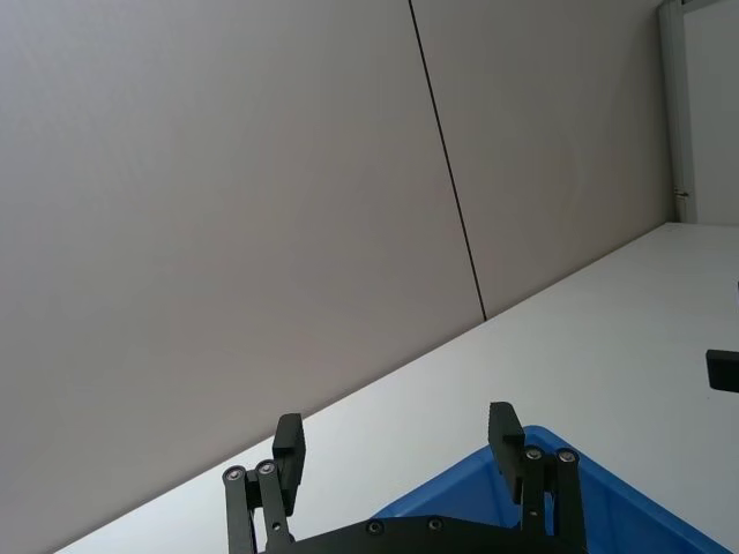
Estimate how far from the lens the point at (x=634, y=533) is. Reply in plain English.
0.262 m.

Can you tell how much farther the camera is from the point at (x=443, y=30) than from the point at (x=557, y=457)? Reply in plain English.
Around 0.410 m, I think.

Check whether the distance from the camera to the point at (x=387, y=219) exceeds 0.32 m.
yes

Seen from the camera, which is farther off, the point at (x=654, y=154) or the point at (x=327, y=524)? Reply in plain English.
The point at (x=654, y=154).

